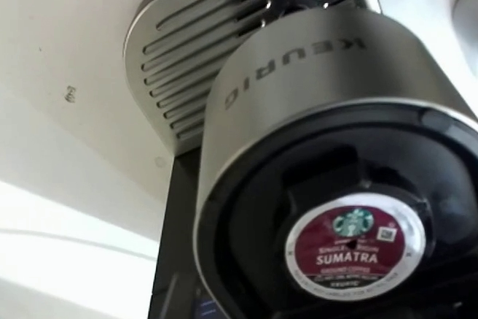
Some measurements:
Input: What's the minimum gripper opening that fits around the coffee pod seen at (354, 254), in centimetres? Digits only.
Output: 5.1
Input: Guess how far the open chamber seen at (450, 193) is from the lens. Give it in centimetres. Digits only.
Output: 19.4
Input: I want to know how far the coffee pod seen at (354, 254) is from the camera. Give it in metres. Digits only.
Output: 0.200
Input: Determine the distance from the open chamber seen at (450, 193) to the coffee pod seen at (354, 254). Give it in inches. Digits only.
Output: 1.6
